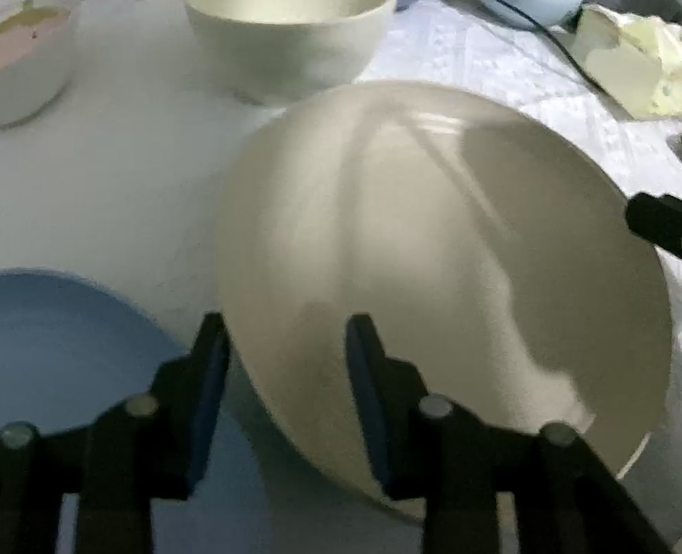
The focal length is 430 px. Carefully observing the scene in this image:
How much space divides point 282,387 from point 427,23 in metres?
0.304

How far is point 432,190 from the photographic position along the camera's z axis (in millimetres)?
189

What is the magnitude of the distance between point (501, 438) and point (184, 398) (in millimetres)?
66

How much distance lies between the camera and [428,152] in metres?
0.196

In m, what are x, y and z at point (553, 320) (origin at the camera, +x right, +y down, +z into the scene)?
(0.090, 0.021, 0.163)

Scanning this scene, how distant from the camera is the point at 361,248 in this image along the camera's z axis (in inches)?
6.59

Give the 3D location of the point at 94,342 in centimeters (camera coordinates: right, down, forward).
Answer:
(-9.0, 2.7, 13.8)

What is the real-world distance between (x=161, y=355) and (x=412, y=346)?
0.087 metres

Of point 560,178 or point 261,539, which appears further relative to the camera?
point 560,178

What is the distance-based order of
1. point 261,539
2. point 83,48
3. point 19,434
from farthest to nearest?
point 83,48, point 261,539, point 19,434

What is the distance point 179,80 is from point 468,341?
0.728ft

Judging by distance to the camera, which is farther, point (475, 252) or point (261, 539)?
point (475, 252)

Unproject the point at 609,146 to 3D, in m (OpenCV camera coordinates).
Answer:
(0.186, -0.080, 0.237)

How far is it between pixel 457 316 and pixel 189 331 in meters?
0.104

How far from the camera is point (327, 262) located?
0.157 meters

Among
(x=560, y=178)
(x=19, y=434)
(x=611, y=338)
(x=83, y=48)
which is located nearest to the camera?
(x=19, y=434)

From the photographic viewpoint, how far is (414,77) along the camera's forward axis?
0.250 meters

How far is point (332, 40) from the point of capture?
17.2 centimetres

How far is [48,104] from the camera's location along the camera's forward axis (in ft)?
0.690

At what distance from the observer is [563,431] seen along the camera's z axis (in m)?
0.073

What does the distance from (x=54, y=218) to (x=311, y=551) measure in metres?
0.185

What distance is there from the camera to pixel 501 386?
0.146 meters

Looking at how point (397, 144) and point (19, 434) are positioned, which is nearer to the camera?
point (19, 434)
